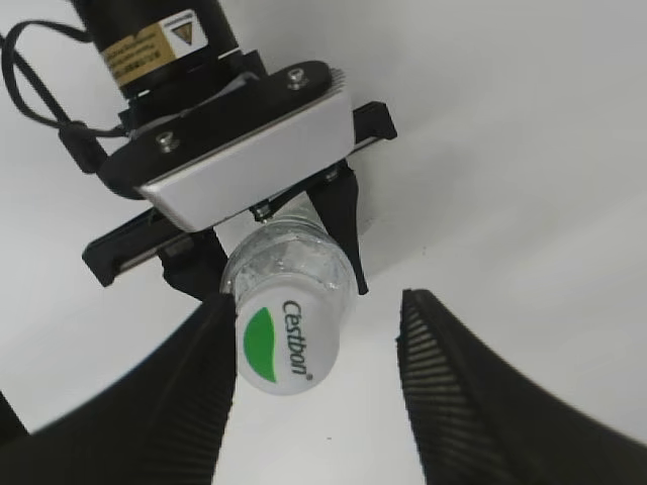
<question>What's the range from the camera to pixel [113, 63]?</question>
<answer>20.3cm.</answer>
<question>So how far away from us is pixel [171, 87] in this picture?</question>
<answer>20.0cm.</answer>
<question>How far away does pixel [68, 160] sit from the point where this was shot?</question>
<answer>31.6cm.</answer>
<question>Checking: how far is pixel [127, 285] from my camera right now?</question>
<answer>32.1cm.</answer>
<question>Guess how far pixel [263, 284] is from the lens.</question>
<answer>14.0cm.</answer>
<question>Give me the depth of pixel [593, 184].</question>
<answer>31.1cm.</answer>
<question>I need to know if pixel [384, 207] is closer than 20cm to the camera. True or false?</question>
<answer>False.</answer>
